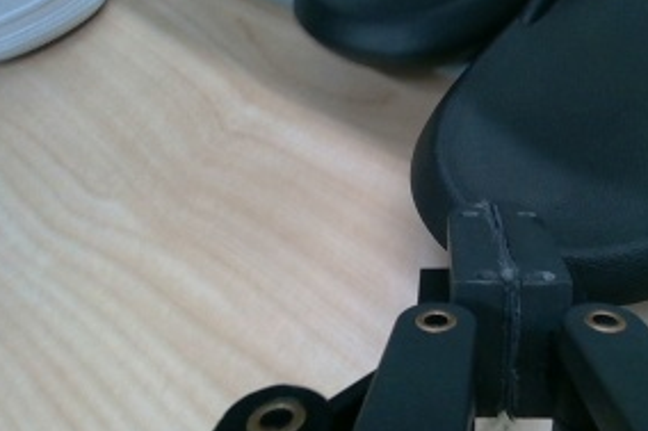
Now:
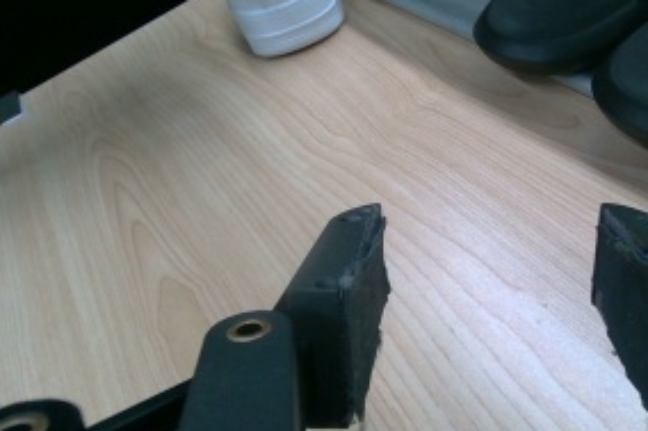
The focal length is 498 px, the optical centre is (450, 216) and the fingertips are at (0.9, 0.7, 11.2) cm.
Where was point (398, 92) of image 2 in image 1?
[197, 110]
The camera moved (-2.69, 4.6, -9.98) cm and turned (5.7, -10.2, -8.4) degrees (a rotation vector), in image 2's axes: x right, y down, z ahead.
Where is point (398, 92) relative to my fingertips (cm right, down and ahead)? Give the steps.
Same point in image 1: (197, 110)
Lens distortion: small
With the camera's turn undone = (197, 110) rotated by (-5.7, 10.2, 8.4) degrees = (316, 140)
Disparity in x = 316 − 398 = -82 px
Pixels from centre = 316 − 450 = -134 px
Depth = (focal length × move right − pixels from centre × move ahead) / disparity = (498 × (-2.69) − (-134) × (-9.98)) / (-82) = (-1339.62 − 1337.32) / (-82) = -2676.94 / (-82) = 32.6 cm
Right of the camera = (x − centre x) × depth / focal length = (398 − 450) × 32.6 / 498 = -3.4 cm
Down from the camera = (y − centre y) × depth / focal length = (92 − 216) × 32.6 / 498 = -8.1 cm
From the fingertips = (right, down, depth) − fingertips = (-3.4, -8.1, 32.6) − (0.9, 0.7, 11.2) = (-4.3, -8.8, 21.4) cm
Would closing now pinch that exact spot? no
